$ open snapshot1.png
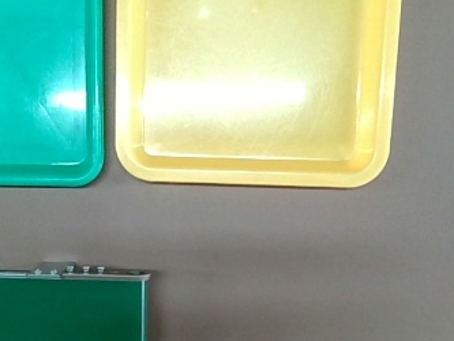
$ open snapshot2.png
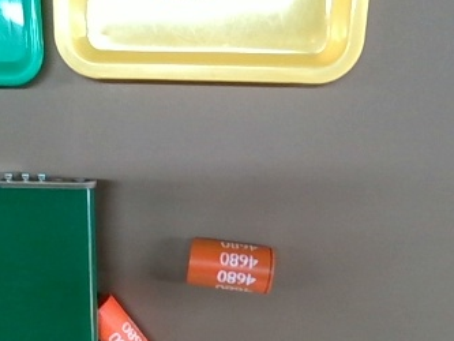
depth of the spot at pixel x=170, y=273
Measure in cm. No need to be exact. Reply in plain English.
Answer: It's 52 centimetres away.
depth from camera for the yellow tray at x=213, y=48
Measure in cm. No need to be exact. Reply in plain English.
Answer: It's about 49 centimetres away.
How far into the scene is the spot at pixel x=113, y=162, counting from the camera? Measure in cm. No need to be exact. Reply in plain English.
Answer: Roughly 50 centimetres from the viewpoint.
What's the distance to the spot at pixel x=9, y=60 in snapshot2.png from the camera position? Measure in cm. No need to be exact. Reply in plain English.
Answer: It's about 48 centimetres away.
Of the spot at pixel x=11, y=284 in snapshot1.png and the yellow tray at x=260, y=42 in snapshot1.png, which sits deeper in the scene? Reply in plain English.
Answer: The yellow tray at x=260, y=42 in snapshot1.png is further away.
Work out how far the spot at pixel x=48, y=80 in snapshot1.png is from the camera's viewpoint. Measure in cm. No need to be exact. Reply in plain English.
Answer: Maybe 53 centimetres.
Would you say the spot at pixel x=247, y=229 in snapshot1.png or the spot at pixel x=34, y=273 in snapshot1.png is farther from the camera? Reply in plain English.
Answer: The spot at pixel x=247, y=229 in snapshot1.png, by depth.
